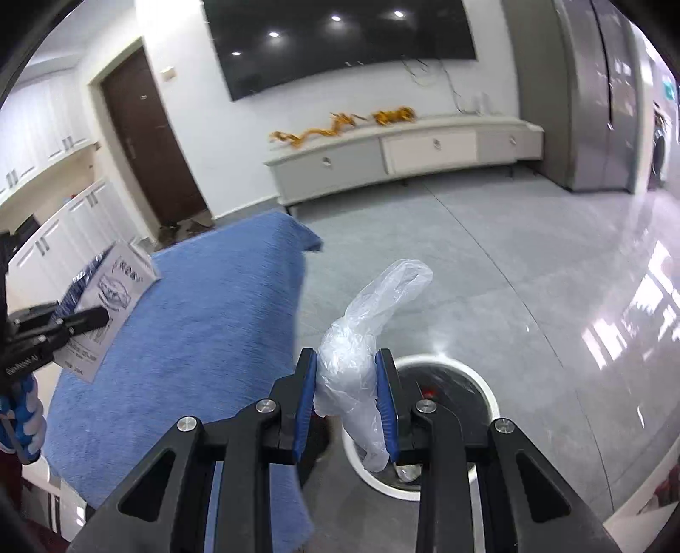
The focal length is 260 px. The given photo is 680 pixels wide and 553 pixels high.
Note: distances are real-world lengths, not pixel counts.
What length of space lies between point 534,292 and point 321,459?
2.794ft

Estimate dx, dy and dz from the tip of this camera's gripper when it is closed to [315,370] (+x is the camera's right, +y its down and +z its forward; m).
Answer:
(-0.014, -0.001, -0.019)

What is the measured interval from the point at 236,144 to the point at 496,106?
1804mm

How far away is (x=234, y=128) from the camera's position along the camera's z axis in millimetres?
1305

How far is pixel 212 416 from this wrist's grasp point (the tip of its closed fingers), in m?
0.176

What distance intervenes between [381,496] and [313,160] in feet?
4.703

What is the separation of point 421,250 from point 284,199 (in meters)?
0.828

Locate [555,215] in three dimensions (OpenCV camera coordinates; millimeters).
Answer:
(1127, -400, 1032)

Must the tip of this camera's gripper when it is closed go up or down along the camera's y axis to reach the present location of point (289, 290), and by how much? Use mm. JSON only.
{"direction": "up", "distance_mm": 34}

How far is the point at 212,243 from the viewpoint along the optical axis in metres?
0.482

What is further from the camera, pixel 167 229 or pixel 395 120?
pixel 167 229

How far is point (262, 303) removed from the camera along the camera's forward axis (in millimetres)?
320

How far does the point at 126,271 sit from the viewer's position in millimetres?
367

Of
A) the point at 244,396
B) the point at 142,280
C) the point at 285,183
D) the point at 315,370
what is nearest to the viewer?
the point at 315,370

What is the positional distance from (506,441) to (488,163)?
5.701ft

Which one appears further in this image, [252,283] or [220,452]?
[252,283]

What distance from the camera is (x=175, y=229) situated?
6.445 ft

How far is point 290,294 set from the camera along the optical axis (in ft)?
1.322

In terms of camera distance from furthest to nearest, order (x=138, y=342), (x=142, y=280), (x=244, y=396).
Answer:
(x=142, y=280) > (x=138, y=342) > (x=244, y=396)

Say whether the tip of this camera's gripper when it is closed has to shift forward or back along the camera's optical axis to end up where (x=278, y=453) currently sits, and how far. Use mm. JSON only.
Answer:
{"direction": "back", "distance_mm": 65}

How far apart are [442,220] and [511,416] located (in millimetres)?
928

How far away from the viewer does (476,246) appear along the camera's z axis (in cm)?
98.6

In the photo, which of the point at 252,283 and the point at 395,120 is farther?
the point at 395,120

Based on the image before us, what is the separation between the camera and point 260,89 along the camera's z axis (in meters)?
1.110

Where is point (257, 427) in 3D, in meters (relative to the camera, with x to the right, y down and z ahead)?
(-0.026, 0.041, 0.067)

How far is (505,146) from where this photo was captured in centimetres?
123.7

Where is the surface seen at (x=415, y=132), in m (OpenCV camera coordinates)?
(0.378, -0.852, 1.201)
